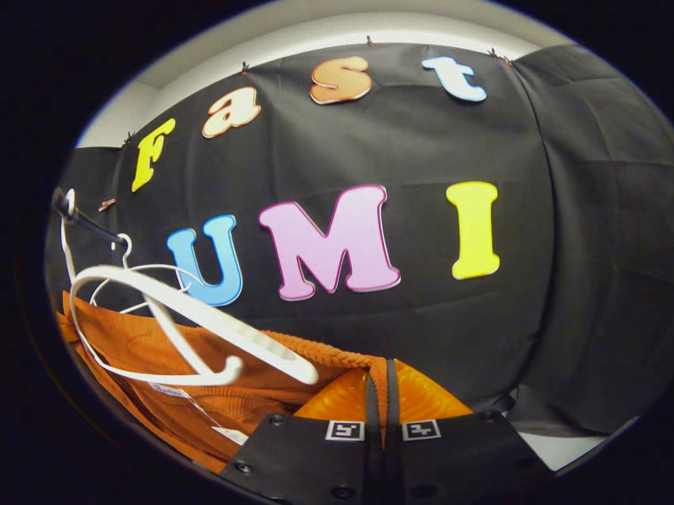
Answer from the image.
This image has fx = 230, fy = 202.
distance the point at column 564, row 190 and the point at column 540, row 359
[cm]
79.3 centimeters.
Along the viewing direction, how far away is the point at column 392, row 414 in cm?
6.8 centimeters.
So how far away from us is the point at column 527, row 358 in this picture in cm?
58.0 centimeters.
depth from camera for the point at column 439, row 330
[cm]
59.2 centimeters.
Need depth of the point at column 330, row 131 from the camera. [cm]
54.2 centimeters.
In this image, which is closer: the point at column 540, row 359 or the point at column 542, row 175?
The point at column 542, row 175.
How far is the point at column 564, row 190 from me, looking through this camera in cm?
41.4 centimeters.
